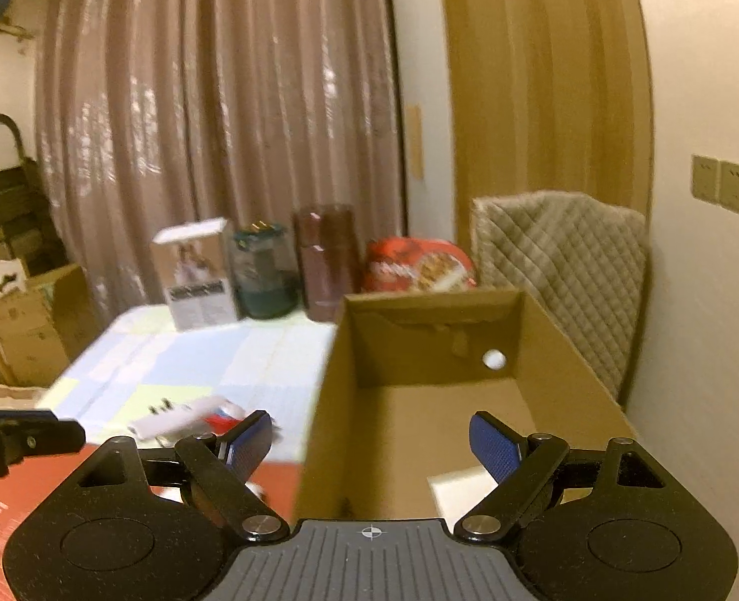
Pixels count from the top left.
Guess how far pixel <388, 101> is from the lens. Measure in cm. Digits only.
133.5

Guess how far pixel <281, 255> is from the lens. Measure in cm. Digits only.
66.3

Guess how far pixel <246, 495> is from the lens. Measure in cm. Digits only.
6.3

Guess how far pixel <155, 599> is from the lens. Measure in cm. Digits only.
3.2

